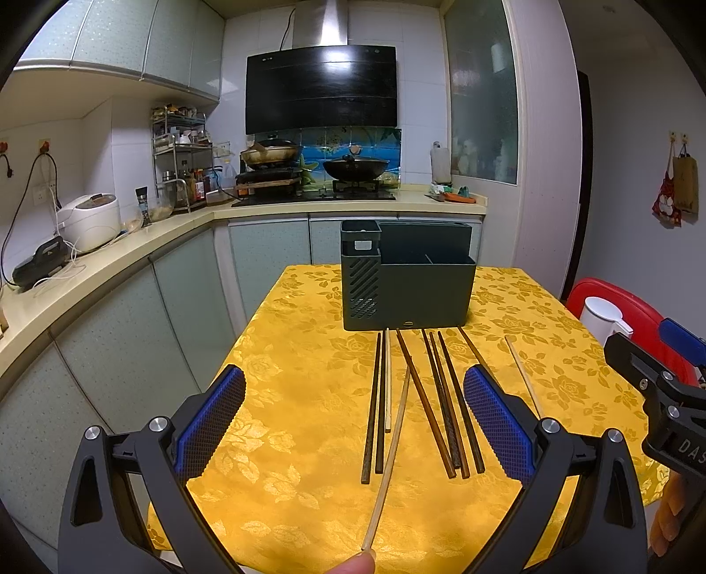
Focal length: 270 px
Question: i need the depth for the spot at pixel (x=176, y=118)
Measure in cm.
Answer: 96.5

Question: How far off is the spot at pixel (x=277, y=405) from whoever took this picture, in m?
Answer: 0.295

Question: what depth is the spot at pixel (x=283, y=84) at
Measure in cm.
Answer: 113.2

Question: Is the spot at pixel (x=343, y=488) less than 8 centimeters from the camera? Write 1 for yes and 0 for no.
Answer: 0

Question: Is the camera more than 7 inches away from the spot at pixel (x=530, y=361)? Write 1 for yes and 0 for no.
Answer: 1

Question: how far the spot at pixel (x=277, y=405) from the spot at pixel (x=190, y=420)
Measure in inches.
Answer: 9.7

